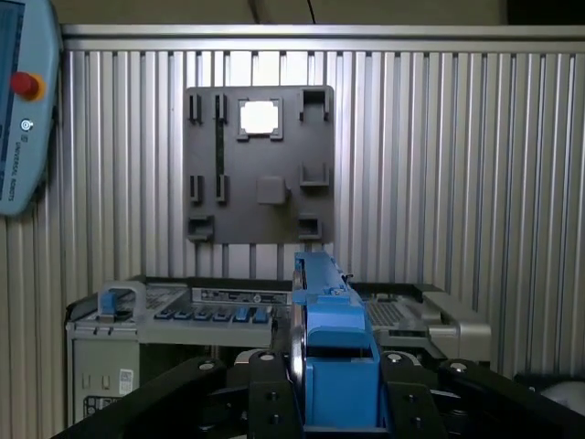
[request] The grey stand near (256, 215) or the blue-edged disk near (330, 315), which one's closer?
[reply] That's the blue-edged disk.
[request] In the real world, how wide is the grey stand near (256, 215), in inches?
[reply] roughly 8.1 in
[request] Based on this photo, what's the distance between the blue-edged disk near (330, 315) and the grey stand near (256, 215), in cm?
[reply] Roughly 39.0 cm in a straight line.
